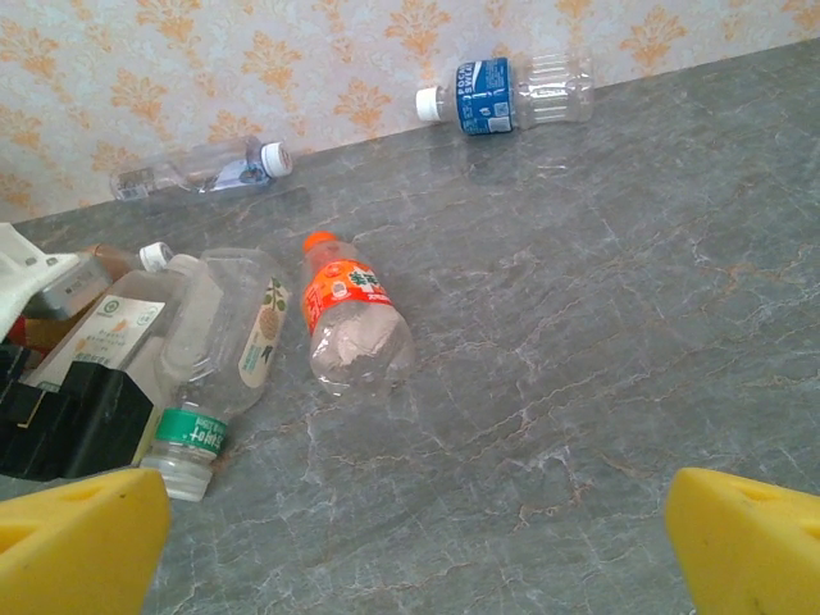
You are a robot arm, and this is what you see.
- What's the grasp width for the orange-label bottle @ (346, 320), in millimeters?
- 58 mm
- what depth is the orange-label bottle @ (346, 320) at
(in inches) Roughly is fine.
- 12 in
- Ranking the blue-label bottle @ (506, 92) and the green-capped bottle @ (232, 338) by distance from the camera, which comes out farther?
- The blue-label bottle
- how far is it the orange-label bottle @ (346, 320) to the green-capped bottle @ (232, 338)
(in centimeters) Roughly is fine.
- 8 cm
